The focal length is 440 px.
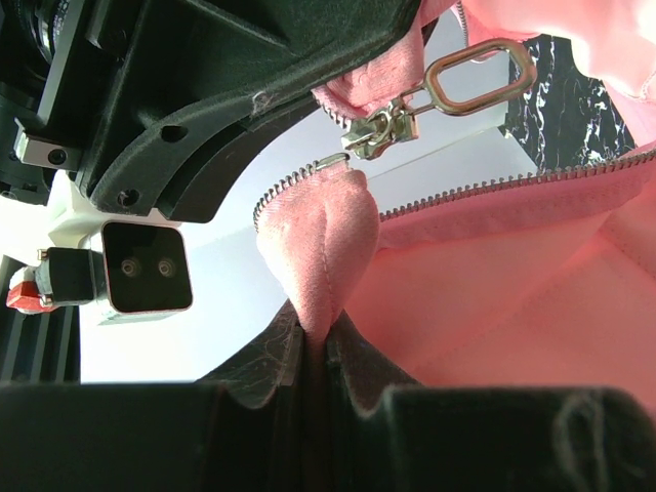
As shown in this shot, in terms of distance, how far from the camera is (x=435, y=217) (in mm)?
150

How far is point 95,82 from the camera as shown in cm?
15.1

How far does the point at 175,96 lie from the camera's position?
0.482 feet

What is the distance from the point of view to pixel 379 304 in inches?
6.09

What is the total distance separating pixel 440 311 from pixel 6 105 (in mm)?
207

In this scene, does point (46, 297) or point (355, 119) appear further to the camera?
point (46, 297)

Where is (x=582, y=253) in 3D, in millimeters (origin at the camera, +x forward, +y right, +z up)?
(194, 111, -3)

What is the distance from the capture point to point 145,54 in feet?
0.458

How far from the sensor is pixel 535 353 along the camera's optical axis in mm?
169

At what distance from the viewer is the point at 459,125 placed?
34.54 inches

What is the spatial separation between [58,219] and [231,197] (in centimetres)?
72.1

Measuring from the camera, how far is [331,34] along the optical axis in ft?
0.371

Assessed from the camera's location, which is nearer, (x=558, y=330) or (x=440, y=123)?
(x=558, y=330)

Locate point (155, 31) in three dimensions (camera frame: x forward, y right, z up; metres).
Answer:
(0.138, -0.054, 0.067)

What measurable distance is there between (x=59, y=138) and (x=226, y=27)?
0.227 ft

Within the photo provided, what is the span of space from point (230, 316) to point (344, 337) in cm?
83.1

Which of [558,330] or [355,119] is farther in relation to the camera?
[558,330]

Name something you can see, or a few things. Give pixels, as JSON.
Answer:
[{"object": "oblong pull ring", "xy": [481, 74]}, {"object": "slider", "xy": [376, 131]}]
